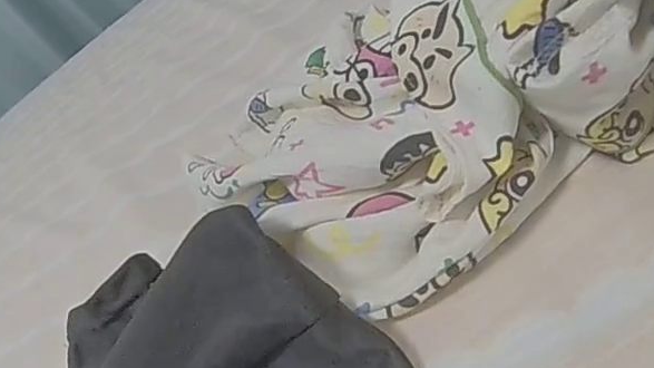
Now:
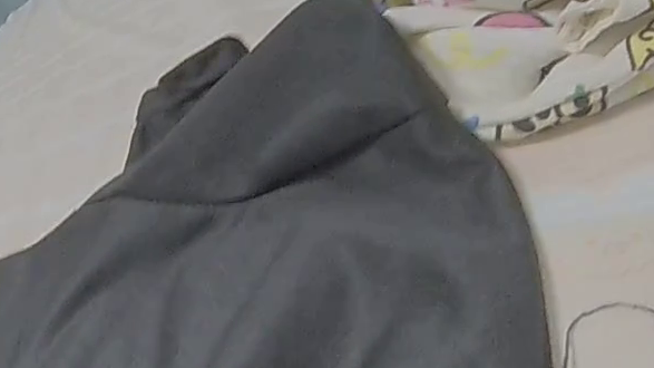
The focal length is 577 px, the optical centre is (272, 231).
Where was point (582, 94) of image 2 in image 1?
[451, 265]
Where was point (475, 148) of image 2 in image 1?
[371, 336]
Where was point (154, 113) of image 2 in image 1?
[83, 332]
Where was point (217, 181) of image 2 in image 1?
out of view
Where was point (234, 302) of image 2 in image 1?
out of view
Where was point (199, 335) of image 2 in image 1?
out of view
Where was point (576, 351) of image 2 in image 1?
out of view
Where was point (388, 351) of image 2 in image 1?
out of view
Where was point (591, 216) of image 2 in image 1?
out of view
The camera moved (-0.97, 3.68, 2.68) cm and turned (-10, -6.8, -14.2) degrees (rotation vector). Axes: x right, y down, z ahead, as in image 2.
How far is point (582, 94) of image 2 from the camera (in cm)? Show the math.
In image 1: (451, 265)
Lens distortion: too large to triangulate
Estimated depth ≈ 15.6 cm
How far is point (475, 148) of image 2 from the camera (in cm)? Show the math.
In image 1: (371, 336)
Lens distortion: too large to triangulate
Estimated depth ≈ 16.2 cm
